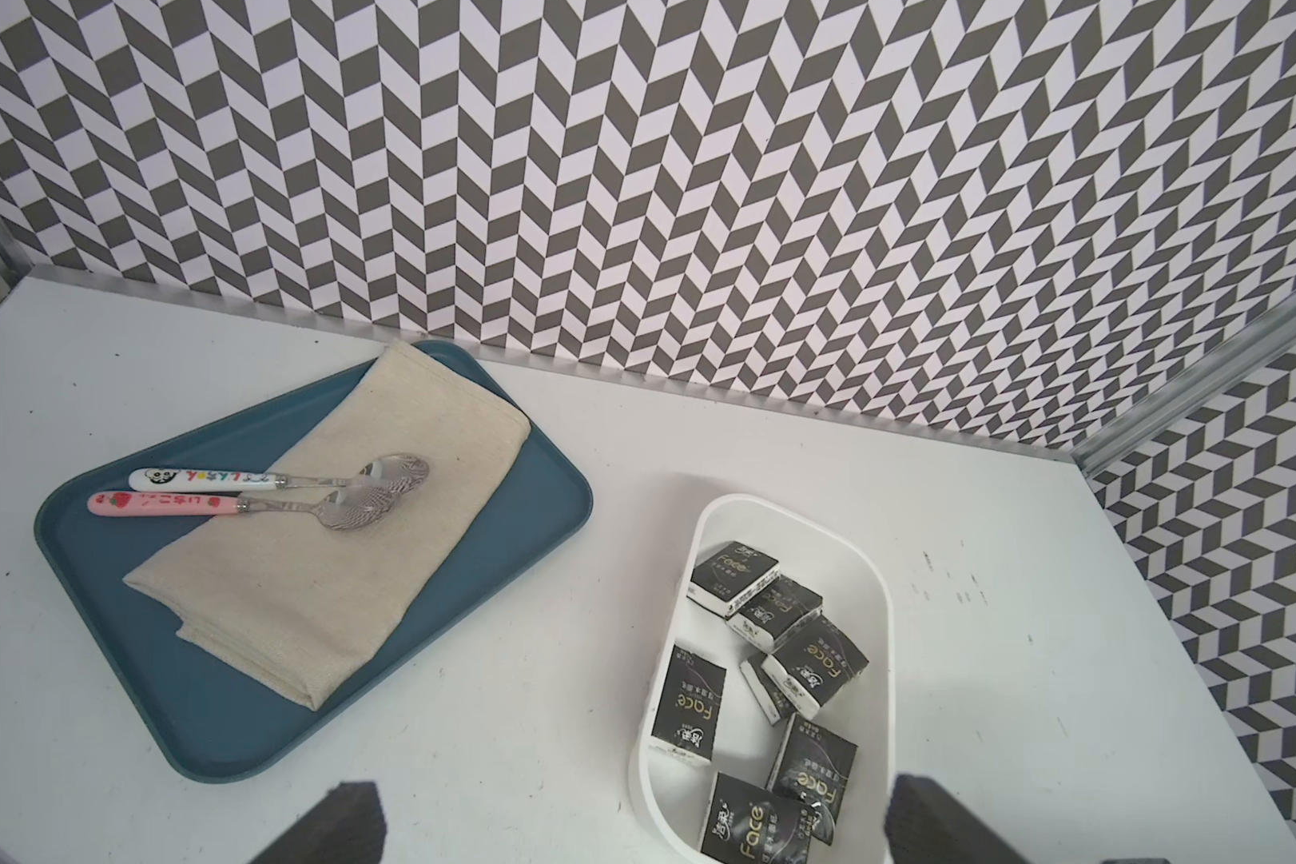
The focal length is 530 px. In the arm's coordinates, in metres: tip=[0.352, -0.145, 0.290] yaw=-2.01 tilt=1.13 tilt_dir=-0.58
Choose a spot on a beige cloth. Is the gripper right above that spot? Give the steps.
Beige cloth: at (327, 572)
Spot straight below the gripper: (455, 861)
Offset right in the image ≈ -0.109 m
Offset up in the image ≈ 0.154 m
Image right, in the arm's axes = (cos(yaw), sin(yaw)) = (cos(-2.01), sin(-2.01)) = (-0.425, -0.905)
Image up, in the arm's axes = (-sin(yaw), cos(yaw)) = (0.905, -0.425)
Move = offset right × image right + offset up × image up = -0.109 × (-0.425, -0.905) + 0.154 × (0.905, -0.425) = (0.186, 0.033) m
New position = tip + move = (0.352, -0.145) + (0.186, 0.033) = (0.538, -0.112) m
Distance to move = √(0.186² + 0.033²) = 0.189 m
Lined up (within 0.02 m)? 0.189 ≥ 0.02, so no
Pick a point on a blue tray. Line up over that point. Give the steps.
Blue tray: at (526, 555)
Spot straight below the gripper: (455, 861)
Offset right in the image ≈ 0.030 m
Offset up in the image ≈ 0.188 m
Image right, in the arm's axes = (cos(yaw), sin(yaw)) = (cos(-2.01), sin(-2.01)) = (-0.425, -0.905)
Image up, in the arm's axes = (-sin(yaw), cos(yaw)) = (0.905, -0.425)
Move = offset right × image right + offset up × image up = 0.030 × (-0.425, -0.905) + 0.188 × (0.905, -0.425) = (0.157, -0.107) m
New position = tip + move = (0.352, -0.145) + (0.157, -0.107) = (0.509, -0.252) m
Distance to move = √(0.157² + (-0.107)²) = 0.190 m
Lined up before the move (within 0.02 m)? 0.190 ≥ 0.02, so no
